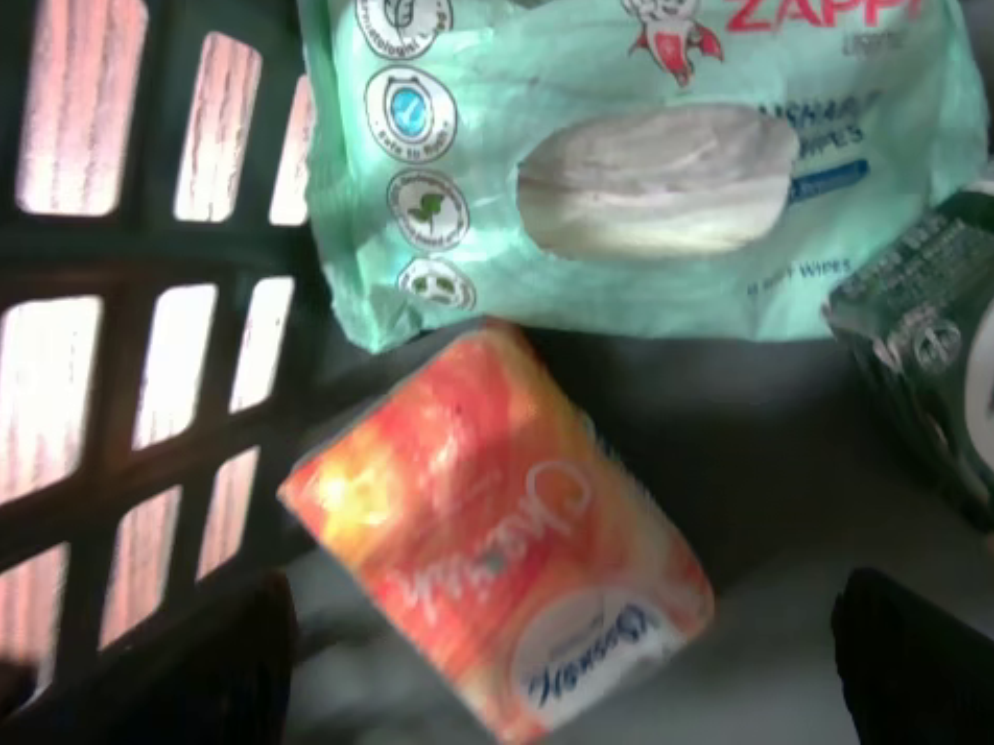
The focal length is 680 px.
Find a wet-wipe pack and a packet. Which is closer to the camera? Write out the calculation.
Wet-wipe pack: pixel (759, 119), depth ~ 10.2 cm
Packet: pixel (514, 554), depth ~ 12.7 cm
Depths: 10.2 < 12.7
Closer: wet-wipe pack
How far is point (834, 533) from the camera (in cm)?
15.2
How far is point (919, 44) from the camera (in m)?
0.106
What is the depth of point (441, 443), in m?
0.125
